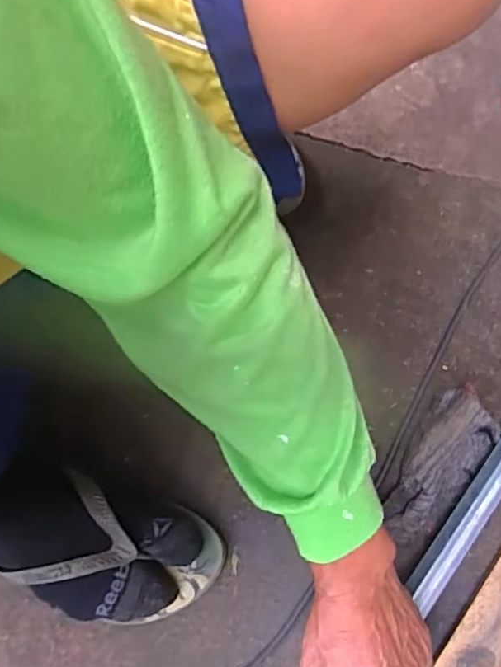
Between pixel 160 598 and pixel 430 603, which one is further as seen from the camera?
pixel 160 598

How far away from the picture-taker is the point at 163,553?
445mm

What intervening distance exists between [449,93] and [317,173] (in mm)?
159

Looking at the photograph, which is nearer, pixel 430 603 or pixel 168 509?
pixel 430 603

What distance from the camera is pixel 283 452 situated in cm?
29.9

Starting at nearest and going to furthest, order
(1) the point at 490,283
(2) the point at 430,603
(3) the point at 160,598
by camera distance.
(2) the point at 430,603, (3) the point at 160,598, (1) the point at 490,283

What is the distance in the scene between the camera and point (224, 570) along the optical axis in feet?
1.525

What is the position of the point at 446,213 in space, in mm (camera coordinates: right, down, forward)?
(192, -110, 526)

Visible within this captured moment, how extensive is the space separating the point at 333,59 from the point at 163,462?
364 mm

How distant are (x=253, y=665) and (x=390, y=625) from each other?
15.6 cm

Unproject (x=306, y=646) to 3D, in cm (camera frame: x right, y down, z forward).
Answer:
(3.8, 21.1, 34.4)

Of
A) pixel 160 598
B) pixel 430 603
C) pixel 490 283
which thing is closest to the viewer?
pixel 430 603

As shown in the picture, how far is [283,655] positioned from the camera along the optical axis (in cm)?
43.1

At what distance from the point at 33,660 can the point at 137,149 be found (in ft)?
1.452

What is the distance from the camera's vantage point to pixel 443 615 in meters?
0.405

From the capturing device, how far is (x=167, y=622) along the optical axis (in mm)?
462

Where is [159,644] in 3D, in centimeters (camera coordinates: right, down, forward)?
(-7.1, 26.1, 45.7)

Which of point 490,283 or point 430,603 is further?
point 490,283

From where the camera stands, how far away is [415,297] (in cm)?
50.4

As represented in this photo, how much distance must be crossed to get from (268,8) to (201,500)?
1.220 ft

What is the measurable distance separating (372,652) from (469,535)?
0.405ft

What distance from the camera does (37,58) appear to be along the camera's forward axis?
0.187 metres

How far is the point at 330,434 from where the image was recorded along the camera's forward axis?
29.7 cm
